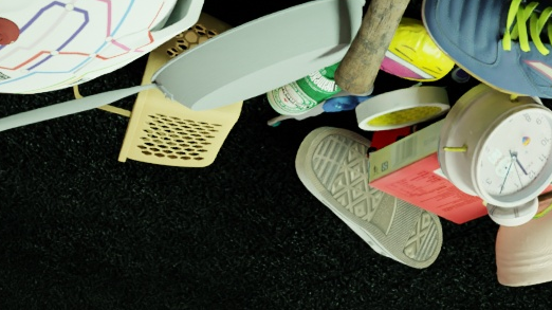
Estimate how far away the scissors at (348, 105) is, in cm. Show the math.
Edges: (323, 101), (446, 93)
True span parallel to the image plane ≈ 12.4 cm
Span in pixels = √((446 - 323)² + (101 - 93)²) = 123 px
Focal length ≈ 970 px
Distance = focal length × true span / span in pixels = 970 × 12.4 / 123 = 97.8 cm
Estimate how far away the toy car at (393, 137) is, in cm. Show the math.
Edges: (370, 146), (416, 127)
True span parallel to the image plane ≈ 5.4 cm
Span in pixels = √((416 - 370)² + (146 - 127)²) = 50 px
Distance = focal length × true span / span in pixels = 970 × 5.4 / 50 = 104.8 cm
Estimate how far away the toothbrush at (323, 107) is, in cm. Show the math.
Edges: (267, 121), (365, 99)
True span parallel to the image plane ≈ 11.1 cm
Span in pixels = √((365 - 267)² + (121 - 99)²) = 100 px
Distance = focal length × true span / span in pixels = 970 × 11.1 / 100 = 107.7 cm
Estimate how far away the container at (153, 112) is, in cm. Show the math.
Edges: (202, 14), (202, 168)
True span parallel to the image plane ≈ 16.0 cm
Span in pixels = 168 - 14 = 154 px
Distance = focal length × true span / span in pixels = 970 × 16.0 / 154 = 100.8 cm
